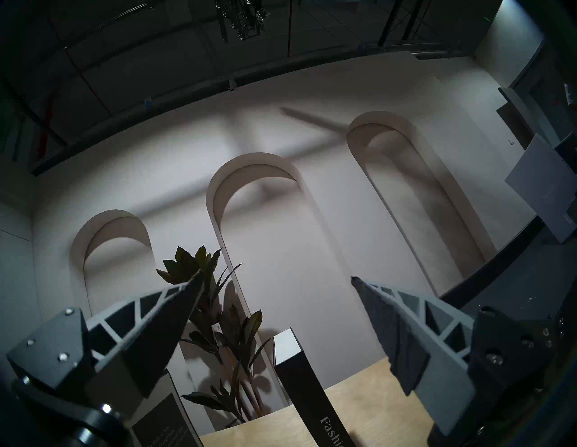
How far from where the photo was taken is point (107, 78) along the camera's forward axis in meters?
2.709

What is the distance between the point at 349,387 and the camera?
0.520 meters

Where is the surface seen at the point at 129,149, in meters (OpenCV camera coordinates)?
(-1.402, -0.665, 1.842)

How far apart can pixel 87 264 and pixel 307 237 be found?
6.419ft

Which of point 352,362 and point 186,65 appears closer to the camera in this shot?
point 352,362

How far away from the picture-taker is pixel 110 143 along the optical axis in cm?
186.7

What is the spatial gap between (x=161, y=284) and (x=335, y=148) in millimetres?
1814

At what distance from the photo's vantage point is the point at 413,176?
2001mm

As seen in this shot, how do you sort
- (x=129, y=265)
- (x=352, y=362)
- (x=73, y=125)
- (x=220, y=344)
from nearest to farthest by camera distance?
(x=220, y=344) < (x=352, y=362) < (x=129, y=265) < (x=73, y=125)

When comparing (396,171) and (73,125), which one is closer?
(396,171)

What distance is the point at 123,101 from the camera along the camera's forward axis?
316.6 centimetres

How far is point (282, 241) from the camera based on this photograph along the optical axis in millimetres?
1792

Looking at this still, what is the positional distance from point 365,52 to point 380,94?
2.515 feet

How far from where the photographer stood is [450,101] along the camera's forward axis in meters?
2.097

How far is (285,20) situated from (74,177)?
3832 millimetres

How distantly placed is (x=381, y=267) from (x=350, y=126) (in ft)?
4.188

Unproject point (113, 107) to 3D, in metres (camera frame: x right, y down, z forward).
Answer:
(-2.847, -1.922, 3.165)

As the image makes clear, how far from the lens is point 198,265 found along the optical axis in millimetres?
1256

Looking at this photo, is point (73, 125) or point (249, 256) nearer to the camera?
point (249, 256)

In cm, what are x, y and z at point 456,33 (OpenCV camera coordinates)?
(306.1, -332.5, 279.8)

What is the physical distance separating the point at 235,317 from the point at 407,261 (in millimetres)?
1286

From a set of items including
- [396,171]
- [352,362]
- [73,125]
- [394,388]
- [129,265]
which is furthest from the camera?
[73,125]

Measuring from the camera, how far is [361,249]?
5.185 feet
